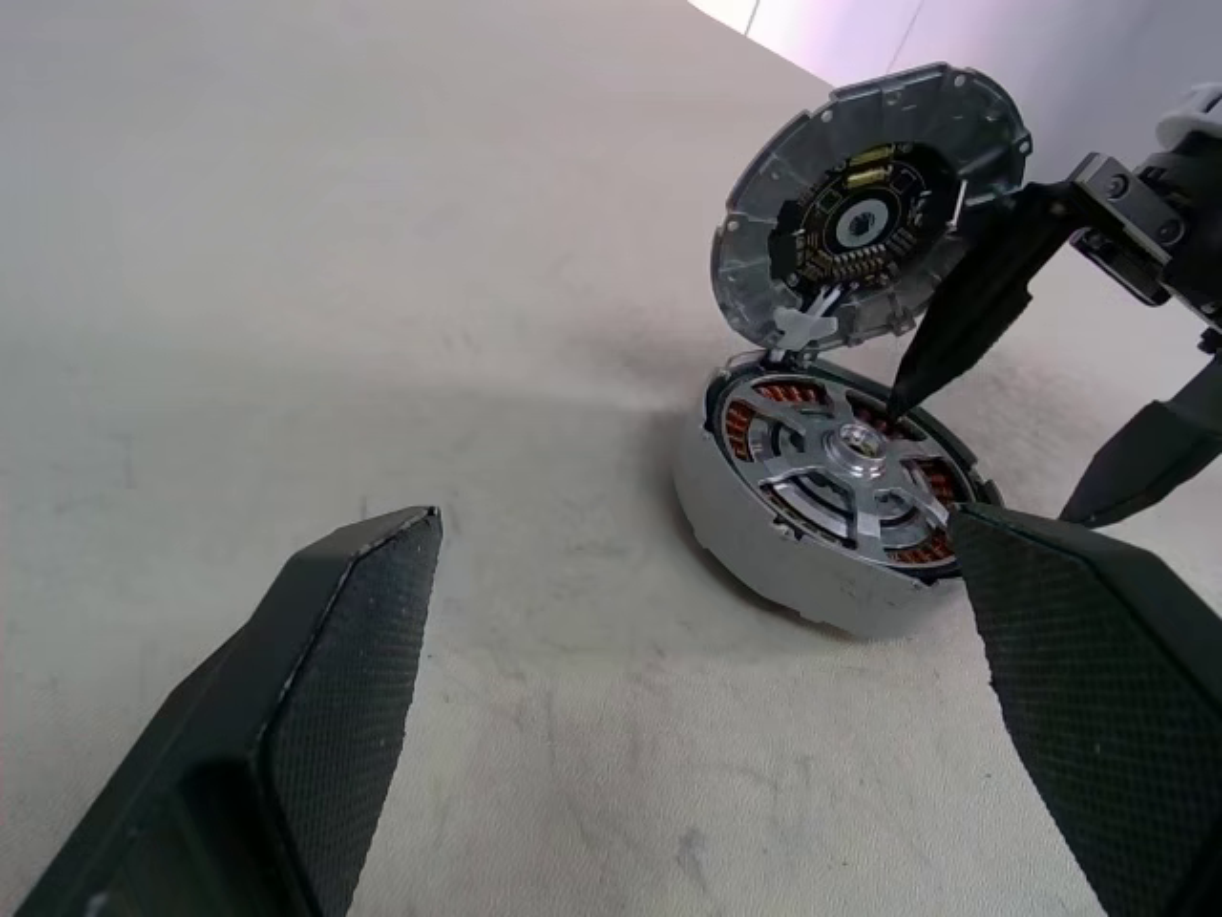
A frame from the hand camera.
* **width (the lid at [875, 190]):** 8 cm
